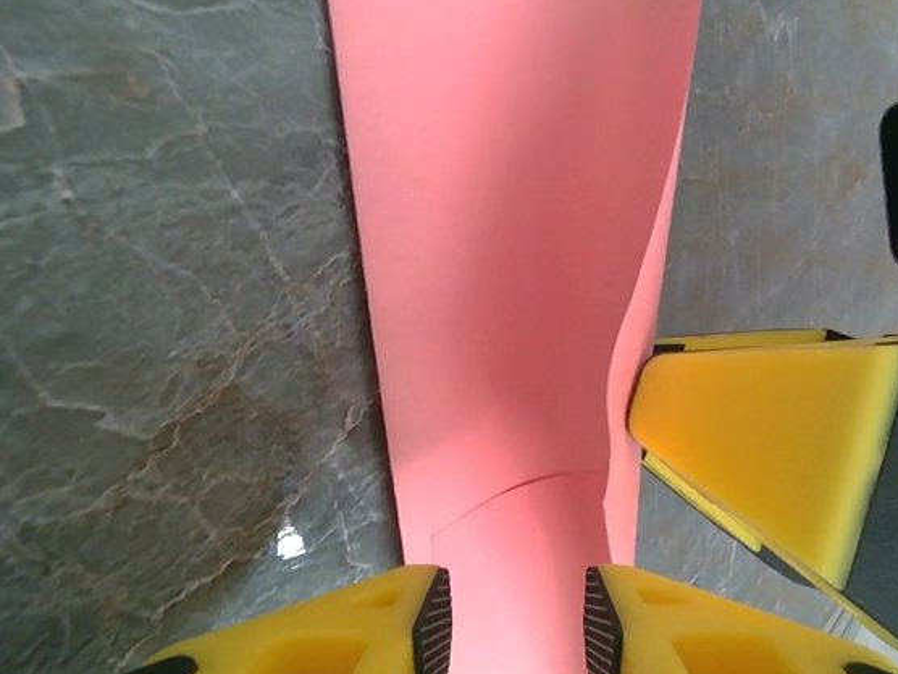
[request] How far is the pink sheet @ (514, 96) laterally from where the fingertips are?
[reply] left by 0.1 centimetres
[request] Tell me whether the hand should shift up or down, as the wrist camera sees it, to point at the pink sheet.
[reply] up
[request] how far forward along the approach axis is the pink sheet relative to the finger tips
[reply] 4.9 centimetres
